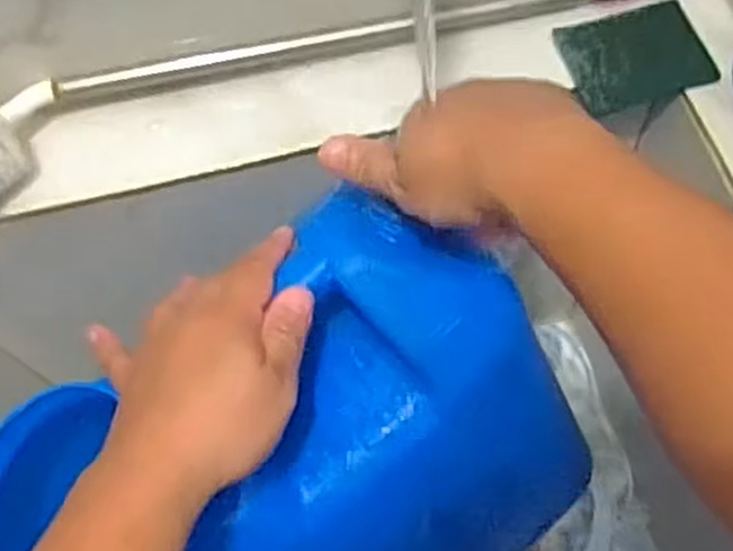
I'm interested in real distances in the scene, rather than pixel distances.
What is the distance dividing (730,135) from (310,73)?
0.309 metres

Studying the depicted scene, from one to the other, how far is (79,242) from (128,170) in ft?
0.208

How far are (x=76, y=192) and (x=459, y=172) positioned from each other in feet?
1.125

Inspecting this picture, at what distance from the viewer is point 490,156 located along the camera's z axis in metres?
0.381

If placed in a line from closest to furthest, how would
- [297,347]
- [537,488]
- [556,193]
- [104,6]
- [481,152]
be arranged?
[556,193] < [481,152] < [297,347] < [104,6] < [537,488]

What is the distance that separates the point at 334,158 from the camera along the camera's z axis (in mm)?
457

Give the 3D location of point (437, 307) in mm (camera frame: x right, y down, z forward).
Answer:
(40, 17, 475)

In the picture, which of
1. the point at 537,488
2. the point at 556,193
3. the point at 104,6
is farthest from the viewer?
the point at 537,488

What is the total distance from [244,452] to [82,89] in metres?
0.347

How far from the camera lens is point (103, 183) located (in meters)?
0.629

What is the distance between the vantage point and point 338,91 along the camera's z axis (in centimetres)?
63.2

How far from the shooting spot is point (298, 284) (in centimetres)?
46.3

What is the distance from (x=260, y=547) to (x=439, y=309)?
163mm

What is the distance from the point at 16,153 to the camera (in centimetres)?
59.9

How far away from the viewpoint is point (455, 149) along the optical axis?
39.7 cm

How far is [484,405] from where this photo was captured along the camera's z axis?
502 mm

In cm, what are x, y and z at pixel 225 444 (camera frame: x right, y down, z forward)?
(-6.3, 7.6, 39.2)

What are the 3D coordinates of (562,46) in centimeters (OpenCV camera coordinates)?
(14.8, -17.3, 64.1)

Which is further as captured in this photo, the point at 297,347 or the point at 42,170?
the point at 42,170

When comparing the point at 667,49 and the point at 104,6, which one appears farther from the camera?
the point at 667,49

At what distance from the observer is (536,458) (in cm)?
58.5

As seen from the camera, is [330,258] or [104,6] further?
[104,6]

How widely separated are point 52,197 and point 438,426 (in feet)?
1.068
